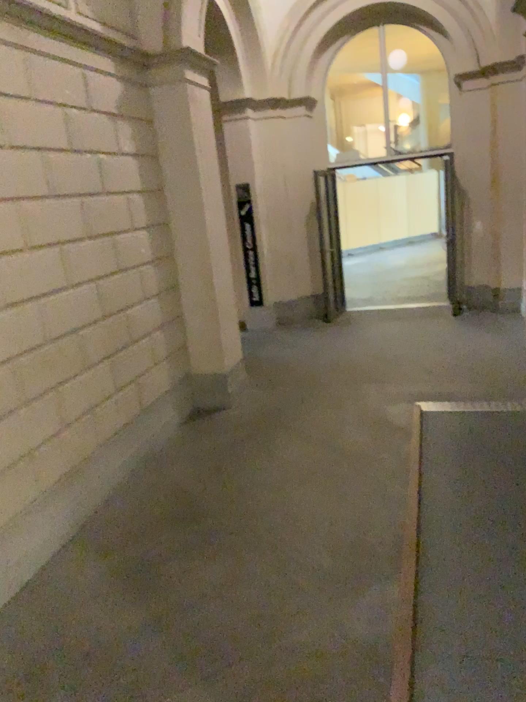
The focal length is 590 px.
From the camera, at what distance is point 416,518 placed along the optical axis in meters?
2.95

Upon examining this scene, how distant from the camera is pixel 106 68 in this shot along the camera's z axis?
437 cm

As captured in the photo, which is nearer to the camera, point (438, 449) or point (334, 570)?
point (334, 570)

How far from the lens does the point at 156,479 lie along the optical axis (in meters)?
4.18

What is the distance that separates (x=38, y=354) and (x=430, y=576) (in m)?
2.42

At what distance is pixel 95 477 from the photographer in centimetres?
406

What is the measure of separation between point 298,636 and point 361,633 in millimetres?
277

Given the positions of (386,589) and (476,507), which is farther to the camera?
(476,507)

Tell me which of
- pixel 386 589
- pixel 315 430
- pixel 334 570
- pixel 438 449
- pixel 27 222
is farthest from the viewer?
pixel 315 430

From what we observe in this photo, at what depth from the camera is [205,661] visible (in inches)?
99.4

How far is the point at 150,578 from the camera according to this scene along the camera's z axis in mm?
3102

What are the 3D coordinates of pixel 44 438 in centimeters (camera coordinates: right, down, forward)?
(-129, 56, 347)

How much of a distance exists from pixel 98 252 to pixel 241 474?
1863 millimetres

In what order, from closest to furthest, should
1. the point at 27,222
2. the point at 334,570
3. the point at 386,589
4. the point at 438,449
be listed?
1. the point at 386,589
2. the point at 334,570
3. the point at 27,222
4. the point at 438,449

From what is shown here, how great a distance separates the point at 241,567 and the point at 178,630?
505mm

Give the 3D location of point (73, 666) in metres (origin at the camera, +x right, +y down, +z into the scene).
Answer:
(-0.83, 1.42, 2.59)

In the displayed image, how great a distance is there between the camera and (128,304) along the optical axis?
459cm

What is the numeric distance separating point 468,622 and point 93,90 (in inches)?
156

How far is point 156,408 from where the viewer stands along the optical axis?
4996mm

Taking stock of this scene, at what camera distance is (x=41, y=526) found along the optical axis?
3.40 metres

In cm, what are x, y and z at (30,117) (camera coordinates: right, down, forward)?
(-135, -131, 342)

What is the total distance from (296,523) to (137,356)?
1.98 meters
